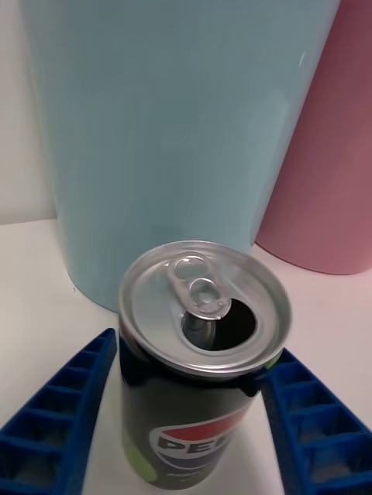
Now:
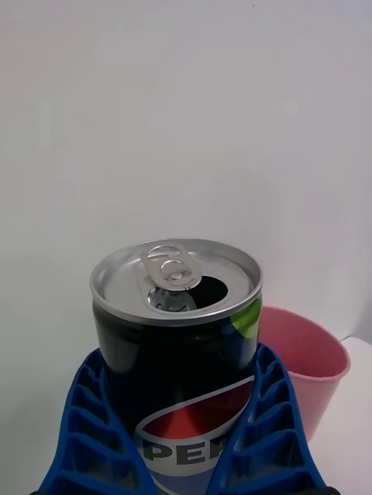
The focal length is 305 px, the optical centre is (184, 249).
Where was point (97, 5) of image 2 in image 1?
out of view
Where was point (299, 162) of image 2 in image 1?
out of view
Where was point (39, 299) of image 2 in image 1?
out of view
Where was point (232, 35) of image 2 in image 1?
out of view
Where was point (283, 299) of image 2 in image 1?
out of view
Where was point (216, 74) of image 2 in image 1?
out of view
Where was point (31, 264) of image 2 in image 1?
out of view
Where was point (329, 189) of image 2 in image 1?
out of view
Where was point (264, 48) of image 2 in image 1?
out of view
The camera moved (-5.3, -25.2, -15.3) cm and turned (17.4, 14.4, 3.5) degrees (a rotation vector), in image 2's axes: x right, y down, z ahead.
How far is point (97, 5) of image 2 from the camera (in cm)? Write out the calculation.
Same point in image 1: out of view, so can't triangulate
Estimated depth ≈ 23.1 cm
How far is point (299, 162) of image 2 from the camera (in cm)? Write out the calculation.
Same point in image 1: out of view, so can't triangulate
Estimated depth ≈ 44.6 cm
